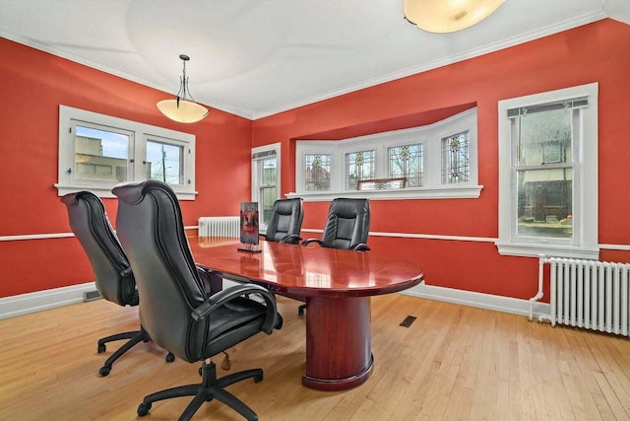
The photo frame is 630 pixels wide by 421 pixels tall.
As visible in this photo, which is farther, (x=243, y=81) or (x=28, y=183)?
(x=243, y=81)

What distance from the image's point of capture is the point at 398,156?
417 cm

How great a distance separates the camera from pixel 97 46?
9.72 feet

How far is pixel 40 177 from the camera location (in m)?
2.95

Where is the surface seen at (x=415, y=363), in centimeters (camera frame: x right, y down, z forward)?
(68, 104, 192)

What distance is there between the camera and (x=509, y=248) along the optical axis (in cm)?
285

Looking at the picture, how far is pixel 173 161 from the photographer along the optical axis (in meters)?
4.13

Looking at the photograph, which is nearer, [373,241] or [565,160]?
[565,160]

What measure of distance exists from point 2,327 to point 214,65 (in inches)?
128

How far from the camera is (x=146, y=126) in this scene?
3.77 m

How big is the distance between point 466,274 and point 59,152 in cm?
462

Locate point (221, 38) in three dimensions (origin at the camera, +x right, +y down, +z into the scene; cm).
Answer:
(-93, -170, 281)

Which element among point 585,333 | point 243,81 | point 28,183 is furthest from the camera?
point 243,81

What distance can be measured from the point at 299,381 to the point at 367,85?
3.51 meters

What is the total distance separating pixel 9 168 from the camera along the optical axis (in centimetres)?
276

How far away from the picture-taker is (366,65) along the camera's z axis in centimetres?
337

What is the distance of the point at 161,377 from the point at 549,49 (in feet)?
13.7

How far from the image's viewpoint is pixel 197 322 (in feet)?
3.71

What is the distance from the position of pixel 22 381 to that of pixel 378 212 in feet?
11.5

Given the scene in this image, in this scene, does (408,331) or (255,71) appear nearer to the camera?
(408,331)

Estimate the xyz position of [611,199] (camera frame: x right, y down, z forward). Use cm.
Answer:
(253, -9, 241)

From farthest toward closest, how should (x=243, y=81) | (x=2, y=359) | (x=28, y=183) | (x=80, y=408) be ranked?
(x=243, y=81)
(x=28, y=183)
(x=2, y=359)
(x=80, y=408)

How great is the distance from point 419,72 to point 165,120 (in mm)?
3430
